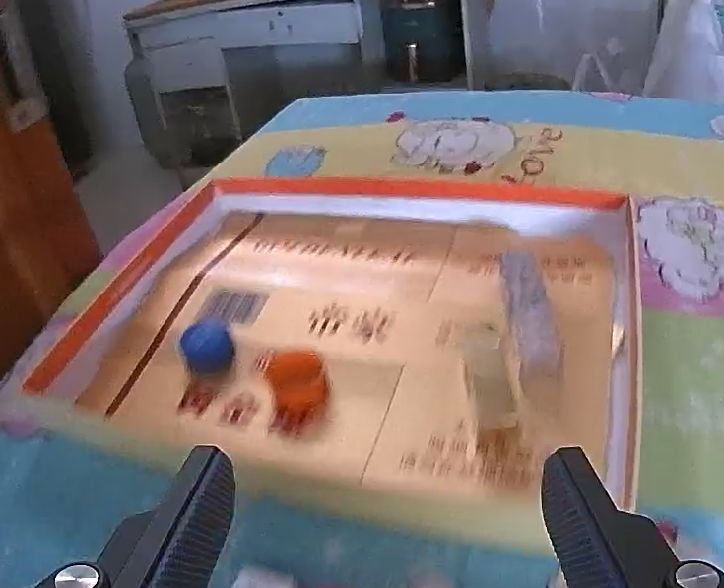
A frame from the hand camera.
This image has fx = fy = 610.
Which is at a greater distance from the camera, point (233, 227) or point (178, 569)?
Answer:
Point (233, 227).
What's the z-distance of point (540, 170) from the camera?
Answer:
17.7 inches.
Kindly provide the distance between point (233, 227) and point (360, 322).
Answer:
6.2 inches.
What is the true 3D distance from point (405, 175) to point (178, 569)?
Answer:
16.6 inches.
Which one is more distant from the lens: point (405, 175) or point (268, 283)?
Answer:
Point (405, 175).
Let me know the depth of point (305, 279).
Answer:
14.6 inches.
is the camera less than 8 inches away from point (360, 322)
Answer:
Nope.
